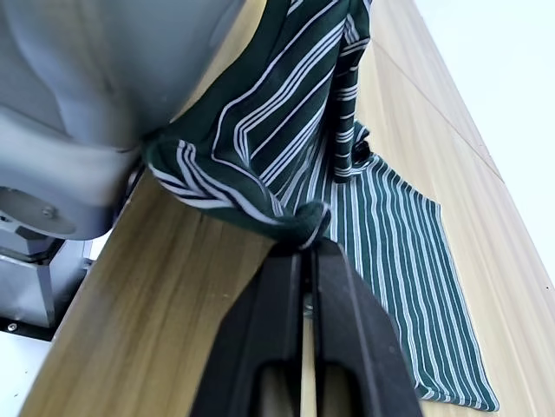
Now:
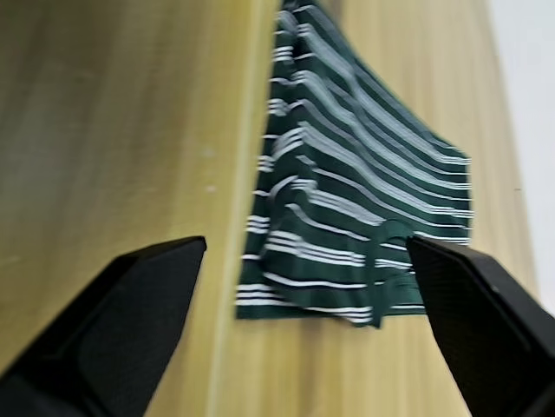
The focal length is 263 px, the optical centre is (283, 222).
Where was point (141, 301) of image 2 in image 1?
on the gripper
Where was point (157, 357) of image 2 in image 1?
on the gripper
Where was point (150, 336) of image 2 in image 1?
on the gripper
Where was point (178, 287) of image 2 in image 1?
on the gripper
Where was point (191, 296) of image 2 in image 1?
on the gripper
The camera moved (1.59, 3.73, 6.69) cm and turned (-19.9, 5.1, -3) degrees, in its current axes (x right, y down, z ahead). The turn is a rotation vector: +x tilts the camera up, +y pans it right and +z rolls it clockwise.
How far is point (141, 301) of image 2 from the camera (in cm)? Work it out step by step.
Match in image 1: it moves with the camera, so can't triangulate
Depth by eye ≈ 6.5 cm
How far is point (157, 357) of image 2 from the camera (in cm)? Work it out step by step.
Match in image 1: it moves with the camera, so can't triangulate
Depth by eye ≈ 7.2 cm
